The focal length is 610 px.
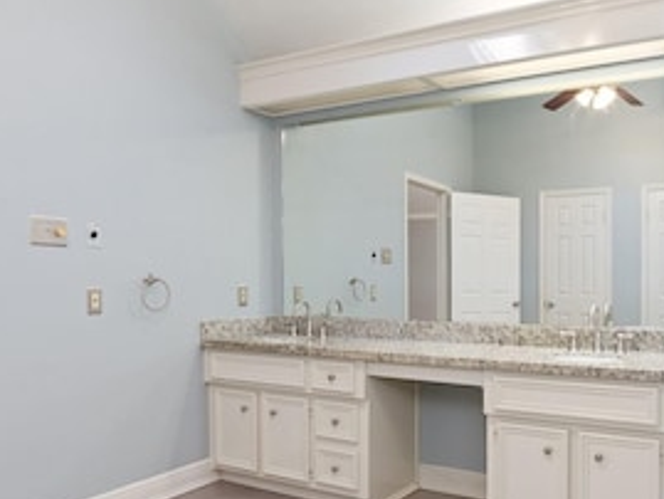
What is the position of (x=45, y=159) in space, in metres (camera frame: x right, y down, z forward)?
(-1.19, -0.37, 2.88)

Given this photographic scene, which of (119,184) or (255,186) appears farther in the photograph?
(255,186)

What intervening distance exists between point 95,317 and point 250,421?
0.92m

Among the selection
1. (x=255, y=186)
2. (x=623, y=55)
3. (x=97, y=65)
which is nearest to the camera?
(x=623, y=55)

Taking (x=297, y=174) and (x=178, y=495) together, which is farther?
(x=297, y=174)

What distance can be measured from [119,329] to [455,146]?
1.90m

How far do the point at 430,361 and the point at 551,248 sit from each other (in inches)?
33.4

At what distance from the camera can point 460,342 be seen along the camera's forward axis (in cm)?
310

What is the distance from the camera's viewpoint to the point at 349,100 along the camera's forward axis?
3.47 metres

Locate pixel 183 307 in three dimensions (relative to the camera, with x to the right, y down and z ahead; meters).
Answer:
(-0.75, 0.33, 3.41)

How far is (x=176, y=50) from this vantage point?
11.2 ft

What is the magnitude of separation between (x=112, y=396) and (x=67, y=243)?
74cm

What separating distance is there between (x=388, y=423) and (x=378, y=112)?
1684mm

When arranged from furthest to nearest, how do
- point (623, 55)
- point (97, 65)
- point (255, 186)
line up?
point (255, 186) → point (97, 65) → point (623, 55)

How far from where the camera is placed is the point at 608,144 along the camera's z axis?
2.74 meters

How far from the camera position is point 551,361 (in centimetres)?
236

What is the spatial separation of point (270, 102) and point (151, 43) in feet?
2.16

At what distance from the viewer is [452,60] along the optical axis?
2.89 meters

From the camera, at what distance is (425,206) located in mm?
3266

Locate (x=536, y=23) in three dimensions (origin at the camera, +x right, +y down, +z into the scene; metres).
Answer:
(0.92, -0.99, 2.66)

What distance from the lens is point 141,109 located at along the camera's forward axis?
3254mm

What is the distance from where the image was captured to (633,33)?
7.91ft
